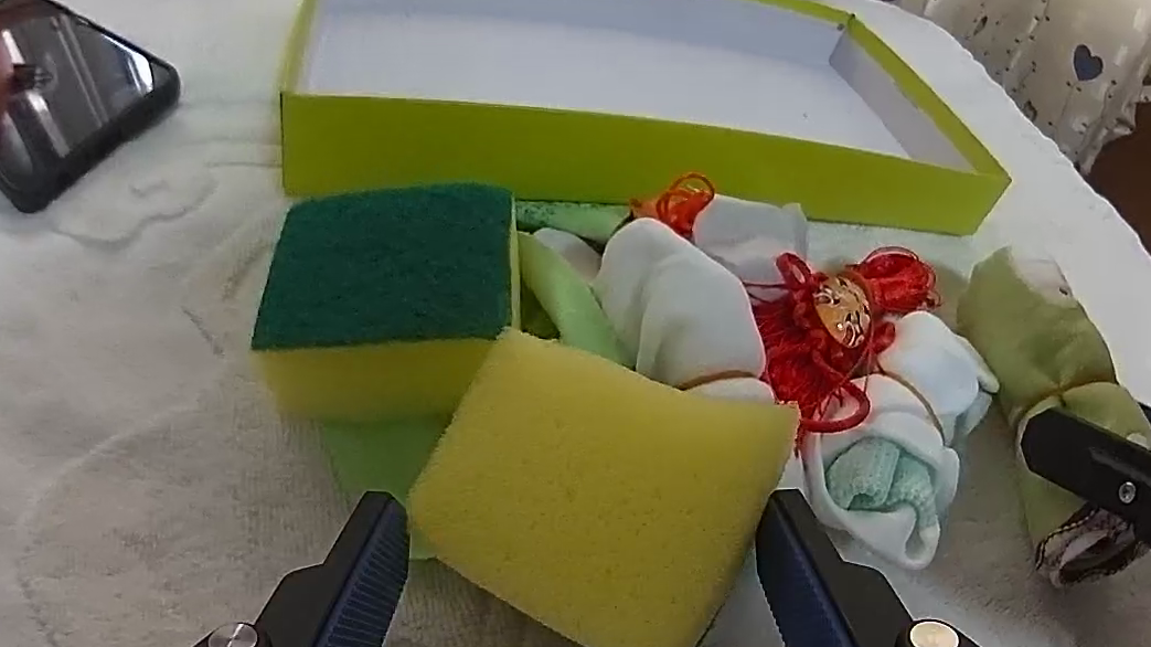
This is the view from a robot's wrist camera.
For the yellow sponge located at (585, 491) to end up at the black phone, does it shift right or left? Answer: left
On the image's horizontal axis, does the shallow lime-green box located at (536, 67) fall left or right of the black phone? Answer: right
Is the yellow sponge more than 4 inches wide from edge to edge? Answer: no
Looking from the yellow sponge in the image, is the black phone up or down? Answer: up
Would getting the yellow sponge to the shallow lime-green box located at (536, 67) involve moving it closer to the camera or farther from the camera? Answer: farther
